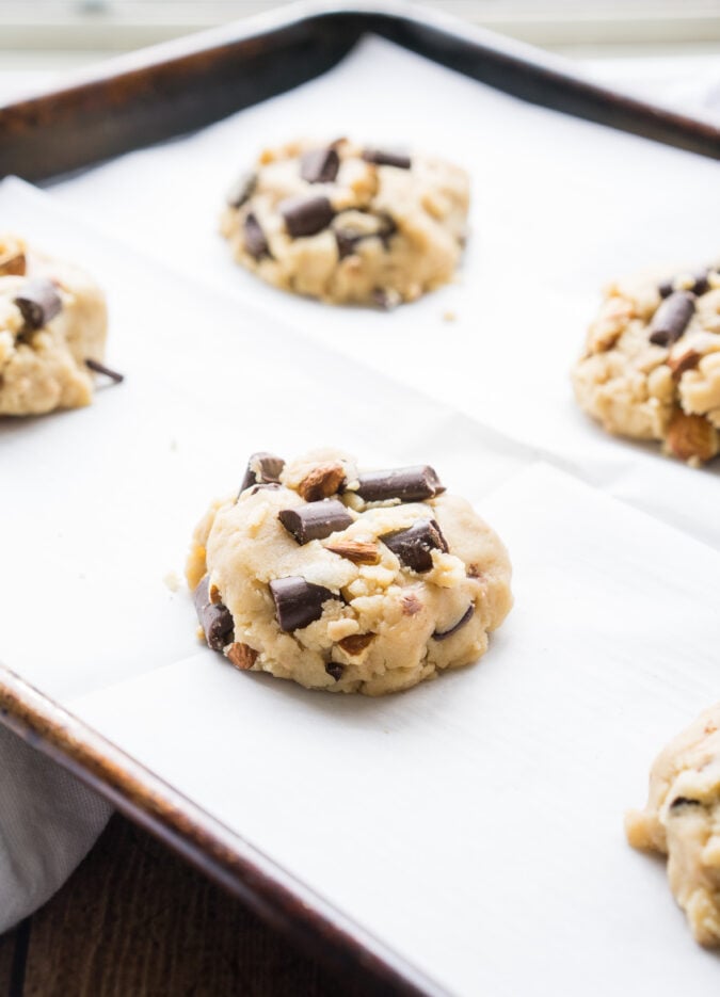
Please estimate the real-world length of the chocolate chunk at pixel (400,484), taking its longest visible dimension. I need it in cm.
1.7 centimeters
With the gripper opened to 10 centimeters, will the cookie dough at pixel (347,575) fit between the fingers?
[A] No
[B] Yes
B
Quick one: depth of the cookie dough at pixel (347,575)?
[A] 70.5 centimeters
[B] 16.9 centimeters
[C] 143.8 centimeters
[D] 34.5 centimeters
D
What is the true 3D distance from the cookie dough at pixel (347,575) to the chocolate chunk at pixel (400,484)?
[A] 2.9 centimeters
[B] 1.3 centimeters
A
